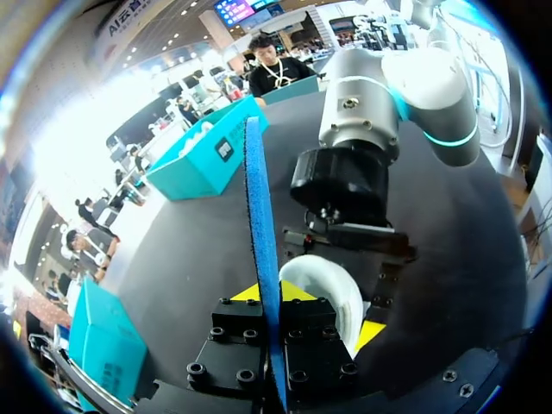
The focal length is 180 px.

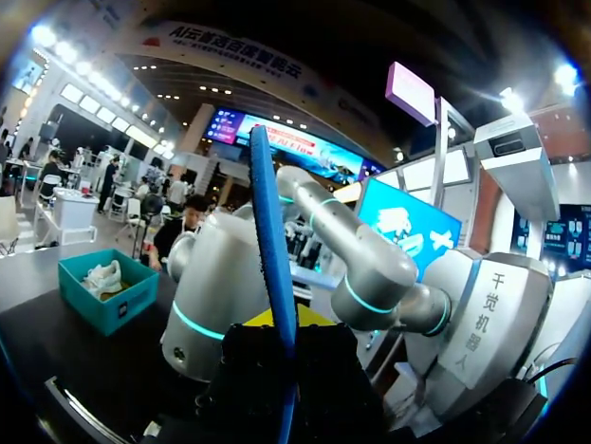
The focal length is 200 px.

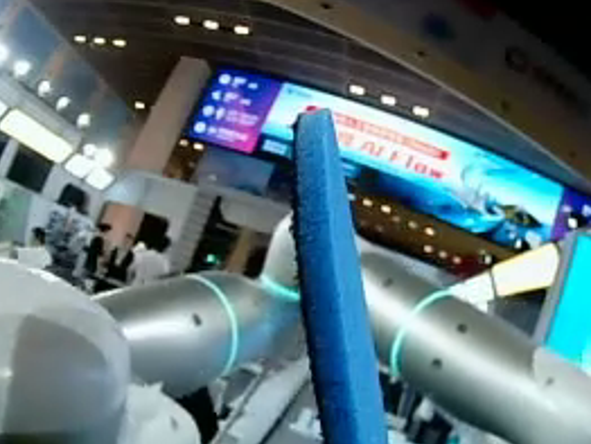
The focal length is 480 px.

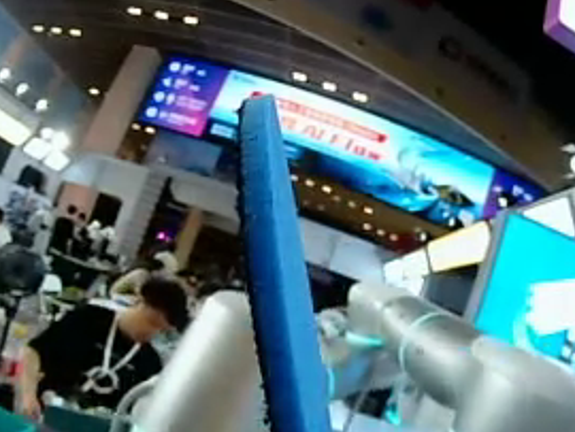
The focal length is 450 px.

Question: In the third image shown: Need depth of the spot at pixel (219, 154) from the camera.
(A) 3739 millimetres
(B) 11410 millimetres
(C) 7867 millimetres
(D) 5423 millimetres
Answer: C

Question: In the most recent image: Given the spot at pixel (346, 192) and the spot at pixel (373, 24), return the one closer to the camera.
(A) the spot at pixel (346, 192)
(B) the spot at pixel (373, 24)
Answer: B

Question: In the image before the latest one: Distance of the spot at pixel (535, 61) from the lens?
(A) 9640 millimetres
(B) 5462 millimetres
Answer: B

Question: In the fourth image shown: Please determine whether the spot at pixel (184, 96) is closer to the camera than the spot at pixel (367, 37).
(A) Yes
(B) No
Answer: B

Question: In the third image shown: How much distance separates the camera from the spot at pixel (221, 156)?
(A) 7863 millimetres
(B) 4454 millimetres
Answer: A

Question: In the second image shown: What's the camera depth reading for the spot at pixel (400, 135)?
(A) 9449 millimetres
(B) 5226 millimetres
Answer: B

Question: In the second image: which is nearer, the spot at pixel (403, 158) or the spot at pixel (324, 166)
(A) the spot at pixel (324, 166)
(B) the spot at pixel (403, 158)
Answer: B

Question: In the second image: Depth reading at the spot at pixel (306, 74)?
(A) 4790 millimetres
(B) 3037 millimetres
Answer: A

